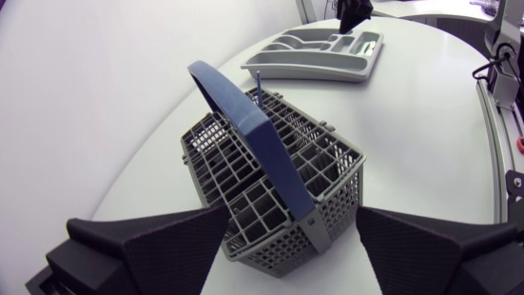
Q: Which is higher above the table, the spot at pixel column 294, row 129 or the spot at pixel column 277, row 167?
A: The spot at pixel column 277, row 167
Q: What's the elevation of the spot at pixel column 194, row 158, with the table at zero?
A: 11.8cm
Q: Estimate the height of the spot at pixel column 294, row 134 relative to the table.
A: 11.7cm
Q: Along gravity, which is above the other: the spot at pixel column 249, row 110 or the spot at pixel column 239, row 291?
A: The spot at pixel column 249, row 110
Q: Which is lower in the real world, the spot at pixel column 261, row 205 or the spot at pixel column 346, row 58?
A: The spot at pixel column 346, row 58
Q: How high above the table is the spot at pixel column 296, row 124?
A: 11.7cm
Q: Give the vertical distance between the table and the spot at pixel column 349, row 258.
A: 0.0cm
